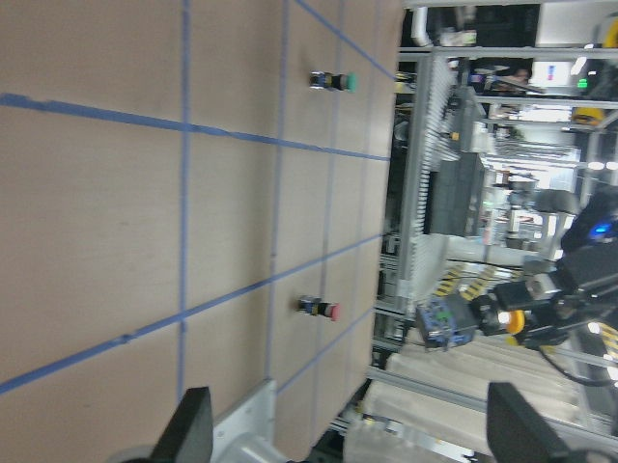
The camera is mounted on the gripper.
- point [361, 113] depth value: 1097 millimetres
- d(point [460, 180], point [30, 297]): 1886 millimetres
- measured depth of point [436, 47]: 1877 millimetres
